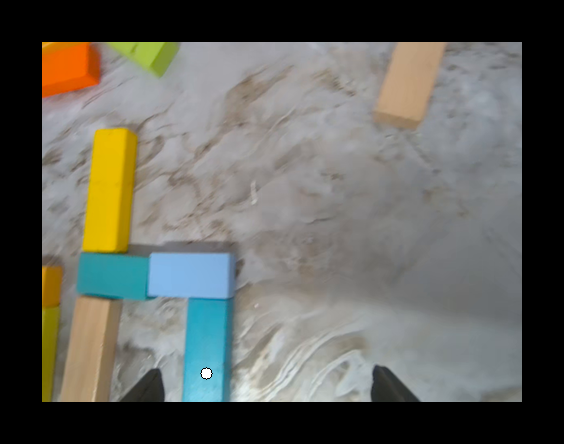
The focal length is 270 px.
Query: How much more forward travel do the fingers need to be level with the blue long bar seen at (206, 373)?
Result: 5.8 centimeters.
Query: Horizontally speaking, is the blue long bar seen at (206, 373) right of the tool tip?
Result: No.
